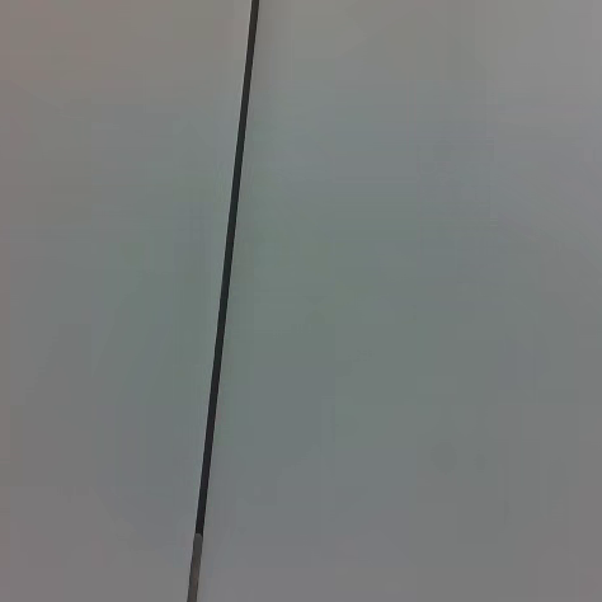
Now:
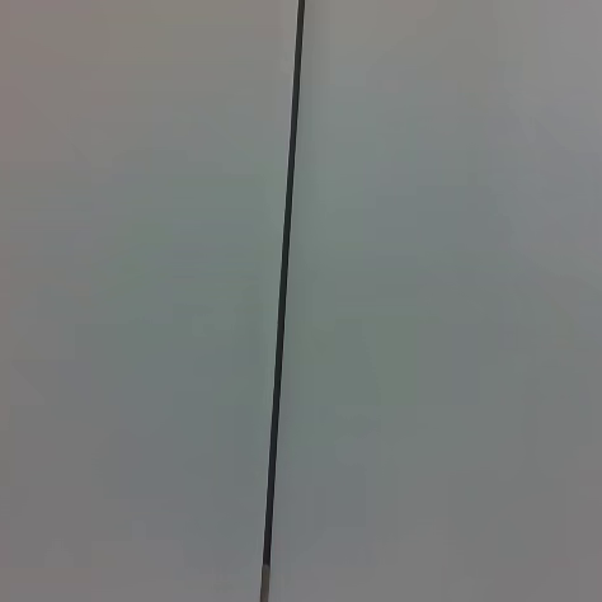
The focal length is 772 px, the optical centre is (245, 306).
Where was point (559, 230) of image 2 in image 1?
[537, 176]
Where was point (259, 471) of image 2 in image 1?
[195, 433]
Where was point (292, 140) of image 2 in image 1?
[247, 63]
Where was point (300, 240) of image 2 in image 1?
[251, 177]
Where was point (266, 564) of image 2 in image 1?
[198, 535]
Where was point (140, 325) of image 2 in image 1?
[62, 262]
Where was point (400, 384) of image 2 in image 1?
[356, 340]
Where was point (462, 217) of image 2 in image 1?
[433, 158]
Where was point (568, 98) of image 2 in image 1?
[554, 30]
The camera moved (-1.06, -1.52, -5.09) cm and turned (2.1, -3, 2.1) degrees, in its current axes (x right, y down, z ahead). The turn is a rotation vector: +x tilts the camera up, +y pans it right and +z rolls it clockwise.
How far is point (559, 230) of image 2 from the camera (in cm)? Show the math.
Same point in image 1: (537, 176)
Lens distortion: small
Corrected for the turn = (537, 176) rotated by (-2.1, 3, -2.1) degrees = (578, 191)
Disparity in y = 191 − 230 = -39 px
Pixels from centre = 191 − 306 = -115 px
Depth = (focal length × move down − pixels from centre × move ahead) ÷ disparity = (772 × (-1.52) − (-115) × (-5.09)) ÷ (-39) = (-1173.44 − 585.35) ÷ (-39) = -1758.79 ÷ (-39) = 45.1 cm
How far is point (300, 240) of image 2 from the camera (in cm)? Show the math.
Same point in image 1: (251, 177)
Lens distortion: small
Corrected for the turn = (251, 177) rotated by (-2.1, 3, -2.1) degrees = (287, 205)
Disparity in y = 205 − 240 = -35 px
Pixels from centre = 205 − 306 = -101 px
Depth = (focal length × move down − pixels from centre × move ahead) ÷ disparity = (772 × (-1.52) − (-101) × (-5.09)) ÷ (-35) = (-1173.44 − 514.09) ÷ (-35) = -1687.53 ÷ (-35) = 48.2 cm
